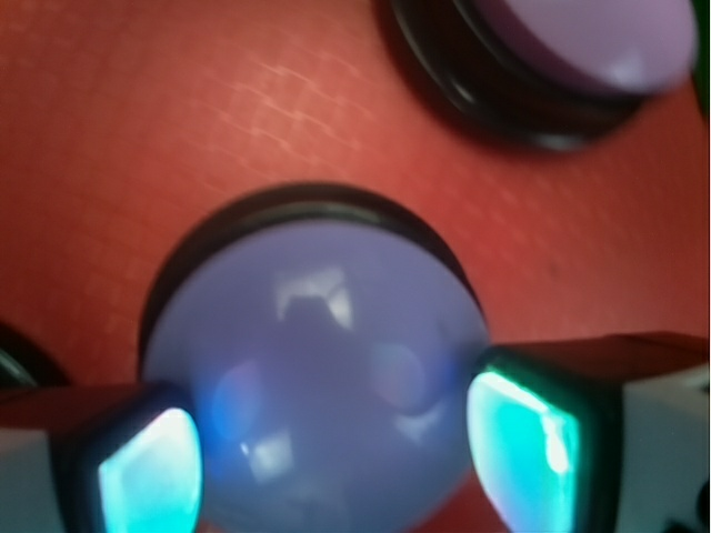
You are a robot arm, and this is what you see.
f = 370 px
what is distance between the point at [142, 20] and the pale pink-lilac button at [599, 44]
=> 10.5 cm.
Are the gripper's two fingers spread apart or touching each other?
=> Spread apart
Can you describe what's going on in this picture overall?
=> A close-up, slightly blurry view shows a domed purple-blue button with a black rim on a red surface, with a pinkish-lilac one at the upper right. Two gripper fingers with glowing turquoise tips reach in from the bottom left and right, on either side of the central button. Part of another dark rounded object shows at the left edge.
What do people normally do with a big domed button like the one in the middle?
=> Press it to trigger something
